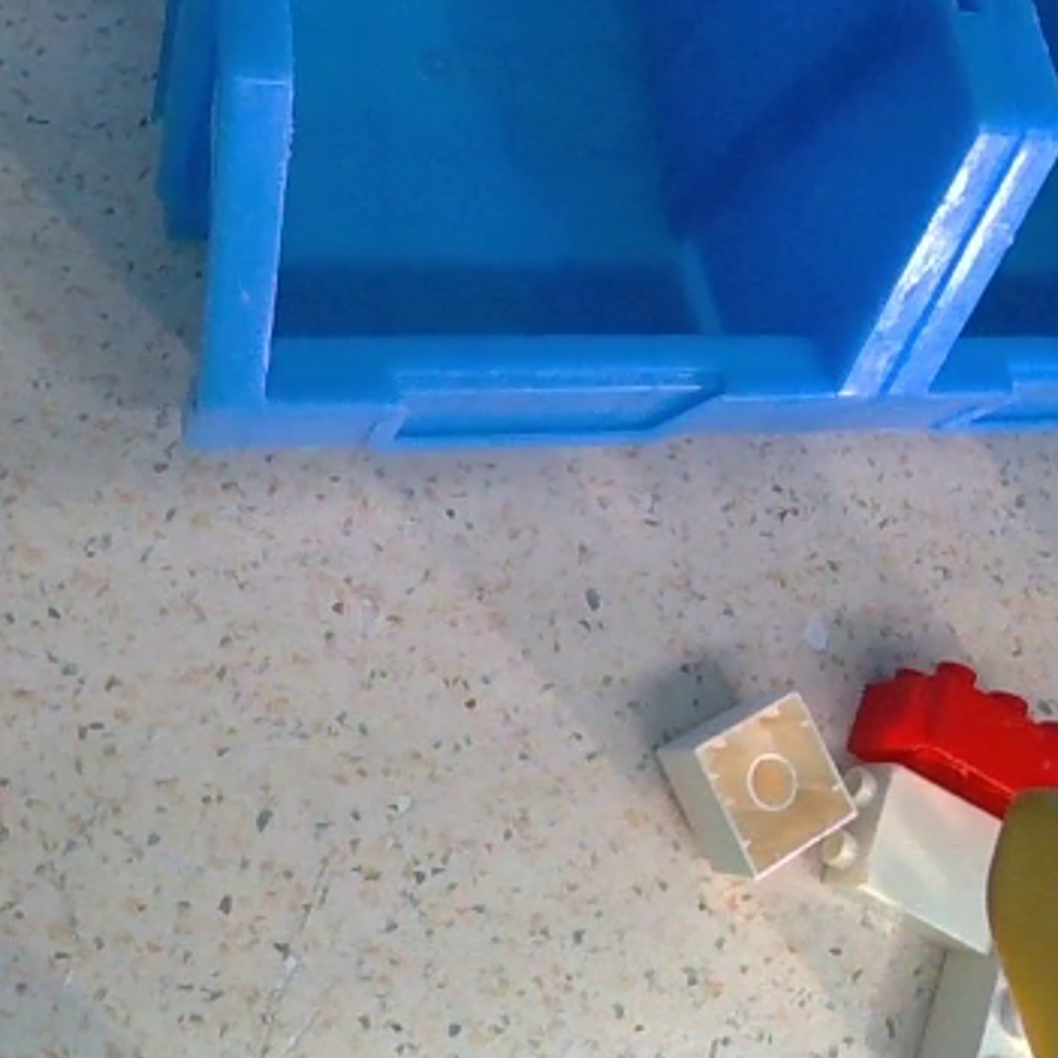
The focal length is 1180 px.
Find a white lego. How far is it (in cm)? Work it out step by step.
Pixel: (761, 791)
Edge pixels: (723, 716), (792, 853)
Apparent size = sqrt((792 - 723)^2 + (853 - 716)^2) = 153 px
Real size ≈ 3.4 cm
Depth = focal length * real size / apparent size = 1180 * 3.4 / 153 = 26.2 cm
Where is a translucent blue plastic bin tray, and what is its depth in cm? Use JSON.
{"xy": [613, 91], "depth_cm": 33.5}
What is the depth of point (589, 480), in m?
0.301
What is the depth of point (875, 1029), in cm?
28.0
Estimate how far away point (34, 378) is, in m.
0.269
